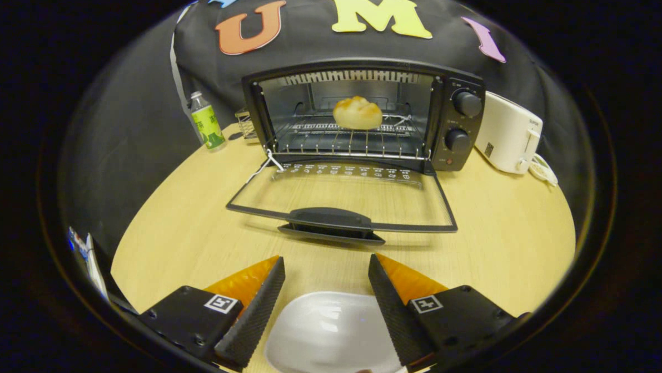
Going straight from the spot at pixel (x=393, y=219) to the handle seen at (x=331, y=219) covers 0.090 metres.
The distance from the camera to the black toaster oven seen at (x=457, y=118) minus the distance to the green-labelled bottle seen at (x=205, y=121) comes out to -0.177 metres.
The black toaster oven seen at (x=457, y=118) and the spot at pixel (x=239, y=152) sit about 0.439 metres from each other.
